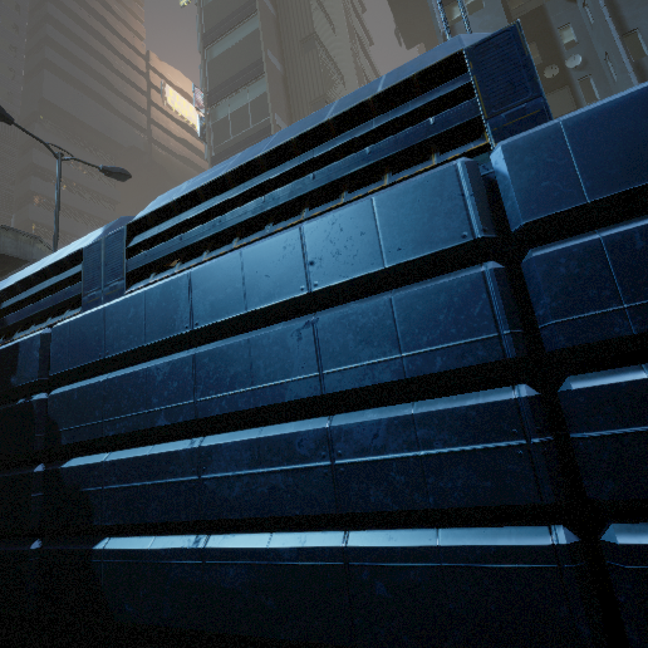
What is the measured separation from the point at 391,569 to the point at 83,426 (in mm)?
4043

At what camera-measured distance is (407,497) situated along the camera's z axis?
300 cm

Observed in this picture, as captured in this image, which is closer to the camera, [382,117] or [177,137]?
[382,117]

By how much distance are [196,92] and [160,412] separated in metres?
72.2

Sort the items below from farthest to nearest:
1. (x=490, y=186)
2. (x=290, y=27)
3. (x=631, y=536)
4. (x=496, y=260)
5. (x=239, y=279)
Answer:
(x=290, y=27) → (x=239, y=279) → (x=490, y=186) → (x=496, y=260) → (x=631, y=536)

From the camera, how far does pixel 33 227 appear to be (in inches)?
1467

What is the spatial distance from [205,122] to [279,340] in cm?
3260

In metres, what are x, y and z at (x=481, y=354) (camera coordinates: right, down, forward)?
(1.15, 0.22, 2.91)

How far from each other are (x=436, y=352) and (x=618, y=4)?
70.0 ft

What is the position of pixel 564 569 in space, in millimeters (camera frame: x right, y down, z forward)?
(1490, 1517, 2468)

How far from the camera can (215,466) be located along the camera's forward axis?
392 cm

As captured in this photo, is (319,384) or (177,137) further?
(177,137)

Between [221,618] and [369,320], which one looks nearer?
[369,320]

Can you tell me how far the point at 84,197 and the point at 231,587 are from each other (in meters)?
48.5

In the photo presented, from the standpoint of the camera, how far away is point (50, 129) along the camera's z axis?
41.1 m

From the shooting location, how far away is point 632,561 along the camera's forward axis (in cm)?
232

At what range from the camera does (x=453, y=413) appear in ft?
9.62

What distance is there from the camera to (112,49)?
4988 cm

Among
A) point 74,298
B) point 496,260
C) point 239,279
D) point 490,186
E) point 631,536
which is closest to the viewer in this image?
point 631,536

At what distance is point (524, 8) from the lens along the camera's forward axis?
63.6 feet

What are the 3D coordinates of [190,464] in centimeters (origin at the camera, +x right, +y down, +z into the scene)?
(-134, 140, 408)

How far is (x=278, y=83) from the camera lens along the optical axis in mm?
29945

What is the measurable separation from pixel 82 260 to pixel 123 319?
2.52m
